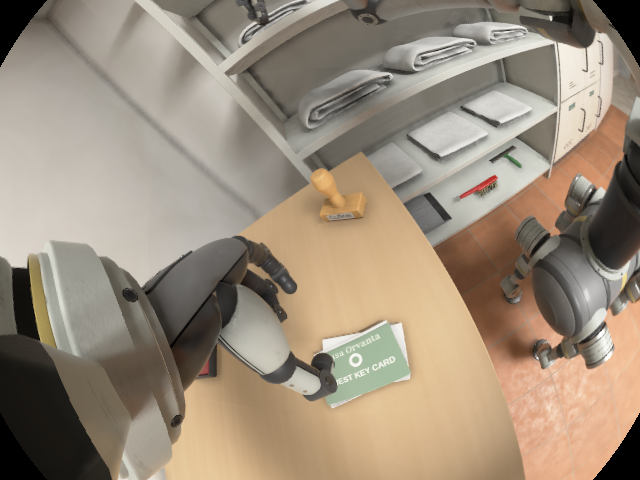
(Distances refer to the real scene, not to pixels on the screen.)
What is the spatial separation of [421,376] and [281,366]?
140mm

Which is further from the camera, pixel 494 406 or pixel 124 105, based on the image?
pixel 124 105

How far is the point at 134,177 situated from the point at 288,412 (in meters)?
0.806

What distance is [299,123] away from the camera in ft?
2.375

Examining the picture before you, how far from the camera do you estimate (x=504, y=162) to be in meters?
0.941

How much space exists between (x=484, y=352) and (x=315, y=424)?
17.4 centimetres

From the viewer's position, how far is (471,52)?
1.375 ft

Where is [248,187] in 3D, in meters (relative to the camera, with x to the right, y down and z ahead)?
(-0.372, -0.273, 1.077)

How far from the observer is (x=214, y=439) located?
20.3 cm

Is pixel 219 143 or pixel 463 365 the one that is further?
pixel 219 143

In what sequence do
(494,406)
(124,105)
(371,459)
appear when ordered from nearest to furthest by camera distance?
(494,406) → (371,459) → (124,105)

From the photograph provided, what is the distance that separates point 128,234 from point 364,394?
0.678 m

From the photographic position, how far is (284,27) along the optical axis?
0.318 meters

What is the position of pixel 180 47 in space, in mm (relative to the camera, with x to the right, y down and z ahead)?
(-562, -776, 506)

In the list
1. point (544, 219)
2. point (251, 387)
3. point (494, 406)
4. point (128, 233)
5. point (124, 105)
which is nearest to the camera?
point (494, 406)

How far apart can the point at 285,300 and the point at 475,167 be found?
1.367m

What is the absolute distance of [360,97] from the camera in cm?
55.2

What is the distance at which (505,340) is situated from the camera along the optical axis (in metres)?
0.652

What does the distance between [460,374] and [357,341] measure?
0.102 m

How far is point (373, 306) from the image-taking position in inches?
8.36

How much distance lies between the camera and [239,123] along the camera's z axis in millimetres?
830

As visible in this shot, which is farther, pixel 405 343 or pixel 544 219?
pixel 544 219

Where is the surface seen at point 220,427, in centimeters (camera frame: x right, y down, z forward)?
(-14.5, 27.3, 21.3)
